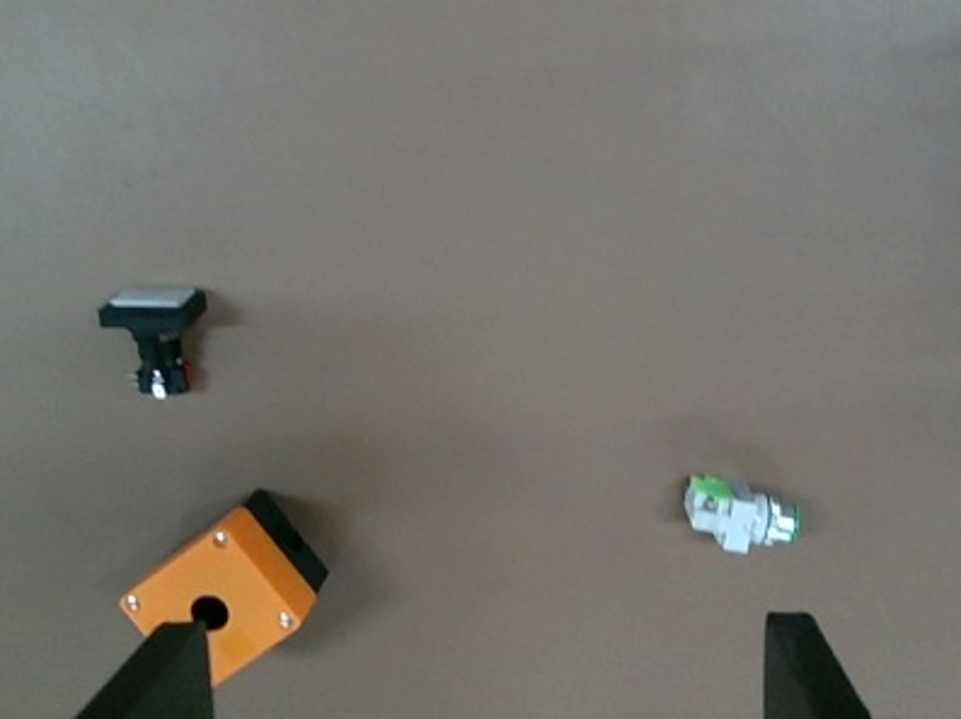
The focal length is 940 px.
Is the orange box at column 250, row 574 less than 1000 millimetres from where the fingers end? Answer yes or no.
yes

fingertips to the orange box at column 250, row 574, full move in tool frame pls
155 millimetres left; 126 millimetres down; 335 millimetres forward

